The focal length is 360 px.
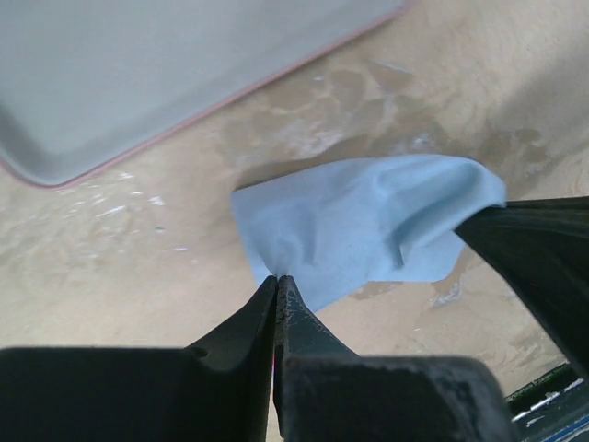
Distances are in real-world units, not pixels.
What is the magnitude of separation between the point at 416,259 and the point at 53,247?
0.17 m

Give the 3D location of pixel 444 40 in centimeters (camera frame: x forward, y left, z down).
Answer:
(14.8, -6.1, -7.7)

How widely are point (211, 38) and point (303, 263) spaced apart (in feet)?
0.35

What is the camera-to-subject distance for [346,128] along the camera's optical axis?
0.16m

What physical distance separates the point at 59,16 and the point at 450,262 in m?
0.21

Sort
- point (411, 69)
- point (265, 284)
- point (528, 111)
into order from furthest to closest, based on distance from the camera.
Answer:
point (528, 111), point (411, 69), point (265, 284)

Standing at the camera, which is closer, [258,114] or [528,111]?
[258,114]

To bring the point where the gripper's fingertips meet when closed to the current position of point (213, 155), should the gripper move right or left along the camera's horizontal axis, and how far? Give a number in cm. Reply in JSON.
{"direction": "left", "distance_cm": 2.8}

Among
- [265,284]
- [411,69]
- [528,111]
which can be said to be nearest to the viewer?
[265,284]

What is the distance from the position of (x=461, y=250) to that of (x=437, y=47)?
10.8 centimetres

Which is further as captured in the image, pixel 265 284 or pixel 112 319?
pixel 112 319

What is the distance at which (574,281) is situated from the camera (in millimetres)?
117

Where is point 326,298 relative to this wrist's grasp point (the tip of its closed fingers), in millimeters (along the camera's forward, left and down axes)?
(43, -23, 15)

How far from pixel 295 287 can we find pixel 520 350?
0.22 metres

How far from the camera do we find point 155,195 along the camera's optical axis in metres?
0.15

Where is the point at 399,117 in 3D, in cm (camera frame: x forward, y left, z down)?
(16.0, -4.5, -4.8)

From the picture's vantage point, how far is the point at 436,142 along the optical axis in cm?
16.9

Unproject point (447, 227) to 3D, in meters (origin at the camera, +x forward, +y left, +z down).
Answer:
(0.152, -0.063, 0.002)

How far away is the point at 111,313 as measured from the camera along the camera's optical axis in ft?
0.58

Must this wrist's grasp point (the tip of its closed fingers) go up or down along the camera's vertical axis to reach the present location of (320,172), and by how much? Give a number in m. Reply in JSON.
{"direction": "up", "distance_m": 0.048}

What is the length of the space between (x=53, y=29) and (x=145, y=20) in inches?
1.19

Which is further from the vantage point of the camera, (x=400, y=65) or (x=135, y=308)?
(x=135, y=308)

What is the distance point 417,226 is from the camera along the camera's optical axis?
16.4 cm

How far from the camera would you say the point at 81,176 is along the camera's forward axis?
13.2 cm

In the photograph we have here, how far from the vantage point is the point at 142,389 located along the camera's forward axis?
1.20 inches

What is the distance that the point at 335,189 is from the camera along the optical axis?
168 mm

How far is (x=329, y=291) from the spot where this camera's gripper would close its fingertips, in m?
0.05
